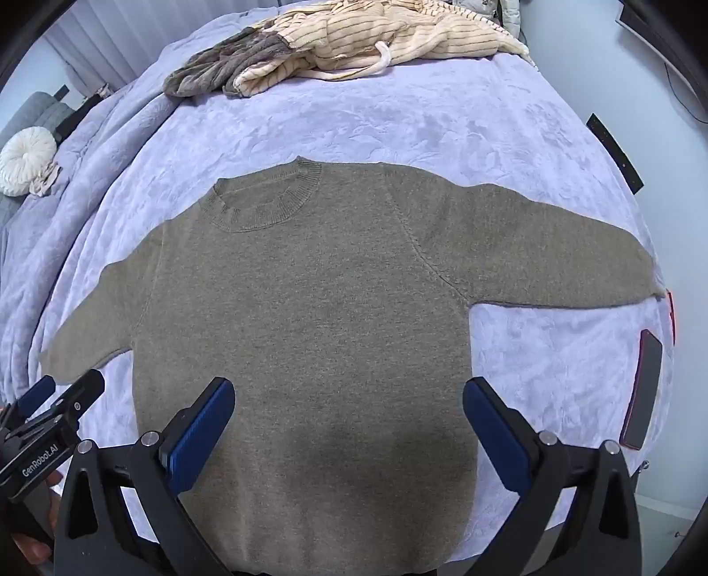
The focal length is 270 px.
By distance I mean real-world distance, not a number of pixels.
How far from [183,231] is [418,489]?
0.419 metres

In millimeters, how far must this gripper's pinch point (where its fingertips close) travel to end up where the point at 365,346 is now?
127

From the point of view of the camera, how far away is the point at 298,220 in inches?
12.11

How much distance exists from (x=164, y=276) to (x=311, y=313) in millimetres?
221

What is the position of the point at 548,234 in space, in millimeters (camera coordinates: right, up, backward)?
(239, 80, -251)

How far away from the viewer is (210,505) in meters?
0.214

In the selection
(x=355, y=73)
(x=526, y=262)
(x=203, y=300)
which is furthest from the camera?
(x=355, y=73)

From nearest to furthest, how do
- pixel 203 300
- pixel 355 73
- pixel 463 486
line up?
1. pixel 463 486
2. pixel 203 300
3. pixel 355 73

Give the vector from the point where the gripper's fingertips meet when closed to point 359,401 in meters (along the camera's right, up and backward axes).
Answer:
(0.010, -0.054, -0.109)

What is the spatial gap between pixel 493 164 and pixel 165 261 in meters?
0.464

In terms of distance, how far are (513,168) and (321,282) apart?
0.296 m

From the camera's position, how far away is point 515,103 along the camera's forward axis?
12.08 inches

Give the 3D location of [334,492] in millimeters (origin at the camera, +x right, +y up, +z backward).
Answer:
(-12, -178, -210)

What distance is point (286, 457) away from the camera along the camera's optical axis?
0.226m

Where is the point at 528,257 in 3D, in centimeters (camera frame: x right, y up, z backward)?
(20.0, 5.0, -25.0)

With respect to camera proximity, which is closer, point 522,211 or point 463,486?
point 463,486

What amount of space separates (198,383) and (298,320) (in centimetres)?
13.6

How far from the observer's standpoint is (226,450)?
0.232 meters

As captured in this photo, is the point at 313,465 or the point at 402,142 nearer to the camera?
the point at 313,465

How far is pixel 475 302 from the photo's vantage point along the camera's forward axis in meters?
0.252

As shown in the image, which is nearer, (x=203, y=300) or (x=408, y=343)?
(x=408, y=343)

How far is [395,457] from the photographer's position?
21.6cm

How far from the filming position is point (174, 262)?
0.312 metres

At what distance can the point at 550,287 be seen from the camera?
0.234m

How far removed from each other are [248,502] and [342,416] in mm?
143

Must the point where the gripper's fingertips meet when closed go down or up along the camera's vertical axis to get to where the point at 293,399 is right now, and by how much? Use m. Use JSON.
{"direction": "down", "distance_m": 0.055}

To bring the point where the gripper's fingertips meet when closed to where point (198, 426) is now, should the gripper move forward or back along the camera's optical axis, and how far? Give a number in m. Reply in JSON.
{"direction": "back", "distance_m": 0.056}
